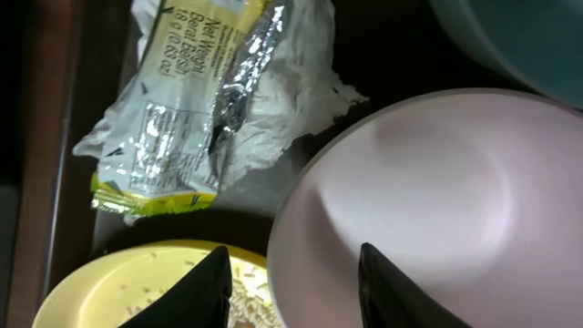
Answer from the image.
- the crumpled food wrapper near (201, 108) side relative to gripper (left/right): Left.
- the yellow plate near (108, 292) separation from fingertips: 12.9 centimeters.
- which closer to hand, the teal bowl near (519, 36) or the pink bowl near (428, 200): The pink bowl.
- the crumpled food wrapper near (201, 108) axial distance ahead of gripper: 3.4 centimeters.
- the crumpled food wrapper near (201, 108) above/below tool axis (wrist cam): 4.4 centimeters up.
